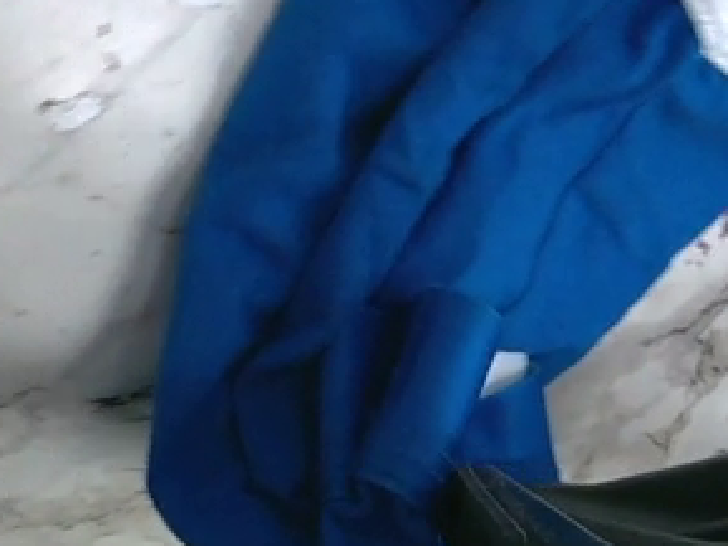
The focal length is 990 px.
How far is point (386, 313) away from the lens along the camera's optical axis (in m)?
0.155

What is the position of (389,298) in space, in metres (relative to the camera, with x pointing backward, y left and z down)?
(-0.157, -0.004, 0.004)

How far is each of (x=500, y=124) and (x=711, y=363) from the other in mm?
156

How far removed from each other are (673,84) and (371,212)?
61 millimetres

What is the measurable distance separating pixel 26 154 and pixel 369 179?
0.050 meters

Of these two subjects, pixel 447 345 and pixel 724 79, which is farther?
pixel 724 79

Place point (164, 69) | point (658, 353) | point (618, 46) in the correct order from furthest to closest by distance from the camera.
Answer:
point (658, 353), point (618, 46), point (164, 69)

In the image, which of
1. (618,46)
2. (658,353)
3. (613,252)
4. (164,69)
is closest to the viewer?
(164,69)

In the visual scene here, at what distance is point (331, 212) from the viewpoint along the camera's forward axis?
15.3 cm

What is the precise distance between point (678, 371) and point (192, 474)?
166 millimetres

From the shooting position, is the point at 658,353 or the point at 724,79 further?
the point at 658,353

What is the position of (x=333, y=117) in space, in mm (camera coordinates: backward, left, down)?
(-147, 5, -23)

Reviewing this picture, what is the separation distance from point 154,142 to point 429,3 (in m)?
0.045

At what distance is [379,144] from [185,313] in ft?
0.126

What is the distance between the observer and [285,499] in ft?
0.506

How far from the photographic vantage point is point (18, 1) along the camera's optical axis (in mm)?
121

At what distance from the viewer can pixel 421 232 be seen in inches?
6.23

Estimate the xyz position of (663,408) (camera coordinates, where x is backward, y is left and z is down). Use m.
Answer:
(-0.281, -0.082, 0.038)

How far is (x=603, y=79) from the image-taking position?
0.537 ft

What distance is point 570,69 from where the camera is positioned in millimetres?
161

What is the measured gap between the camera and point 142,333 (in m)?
0.155

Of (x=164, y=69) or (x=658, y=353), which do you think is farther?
(x=658, y=353)

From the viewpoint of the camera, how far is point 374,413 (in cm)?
14.9
